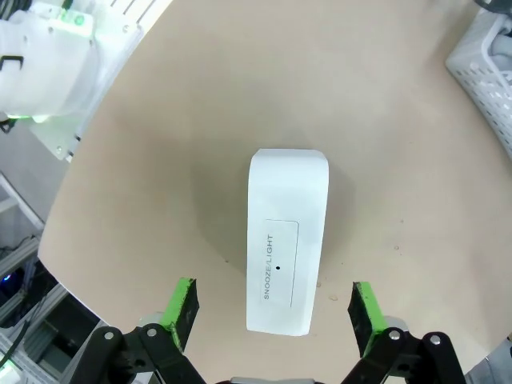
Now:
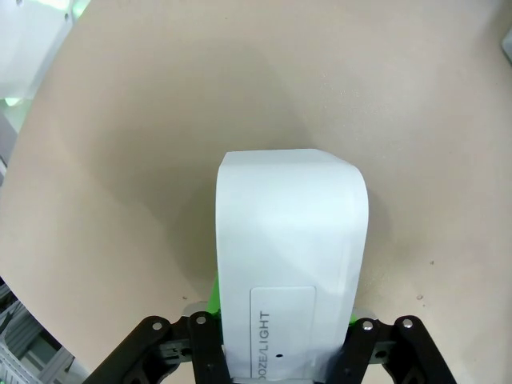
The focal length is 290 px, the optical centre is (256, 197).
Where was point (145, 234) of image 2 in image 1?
[197, 216]
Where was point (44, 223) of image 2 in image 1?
[104, 218]
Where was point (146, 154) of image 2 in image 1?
[198, 159]
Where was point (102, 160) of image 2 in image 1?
[160, 164]
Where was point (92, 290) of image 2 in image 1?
[148, 267]
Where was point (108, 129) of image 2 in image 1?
[165, 141]
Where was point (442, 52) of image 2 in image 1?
[398, 76]
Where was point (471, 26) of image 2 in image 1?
[421, 53]
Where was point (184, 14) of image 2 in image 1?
[219, 58]
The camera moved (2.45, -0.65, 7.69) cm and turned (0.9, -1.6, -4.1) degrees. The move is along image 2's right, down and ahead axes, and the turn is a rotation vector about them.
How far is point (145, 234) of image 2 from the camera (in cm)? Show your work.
Match in image 1: (197, 216)
Lens distortion: too large to triangulate
Estimated depth ≈ 17.4 cm
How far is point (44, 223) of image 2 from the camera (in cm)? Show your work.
Match in image 1: (104, 218)
Lens distortion: too large to triangulate
Estimated depth ≈ 18.7 cm
